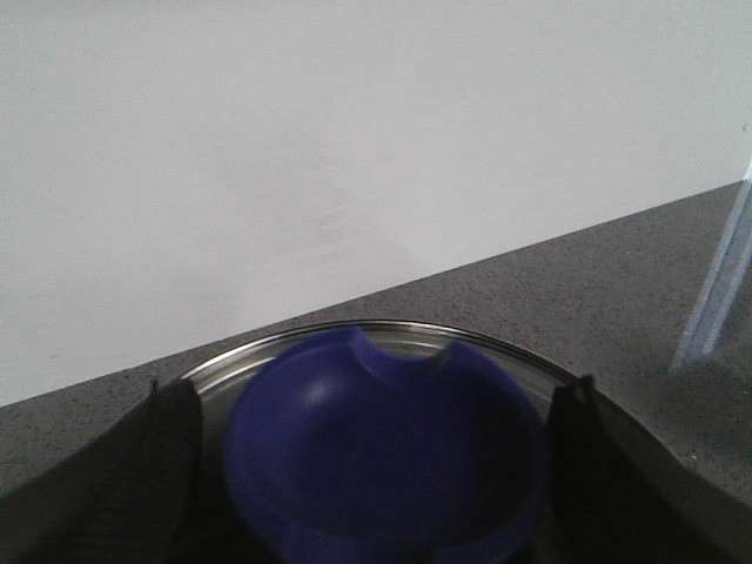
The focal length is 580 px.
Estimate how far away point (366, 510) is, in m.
0.103
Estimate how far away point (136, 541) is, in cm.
8.2
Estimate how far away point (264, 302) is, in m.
0.413
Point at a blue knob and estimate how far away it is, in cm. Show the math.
Location: (369, 457)
Edges: (226, 445), (545, 445)
Apparent size = 545 - 226 = 319 px
True size: about 5.8 cm
Distance from the camera = focal length * true size / apparent size = 580 * 5.8 / 319 = 10.5 cm
